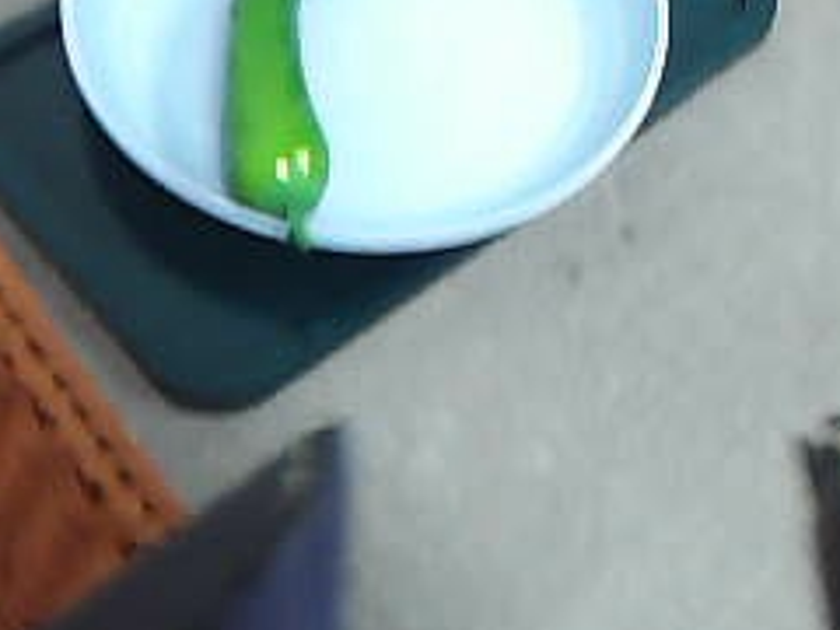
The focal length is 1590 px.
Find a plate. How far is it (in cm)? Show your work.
Location: (481, 26)
Edges: (61, 15), (666, 15)
Span in pixels = 666 − 61 = 605 px
Actual span ≈ 20.2 cm
Distance = focal length × actual span / span in pixels = 1590 × 20.2 / 605 = 53.1 cm
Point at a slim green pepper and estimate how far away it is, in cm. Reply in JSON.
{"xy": [281, 152], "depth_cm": 48.9}
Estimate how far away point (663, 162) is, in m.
0.541
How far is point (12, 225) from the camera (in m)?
0.494
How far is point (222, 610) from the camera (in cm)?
9.7
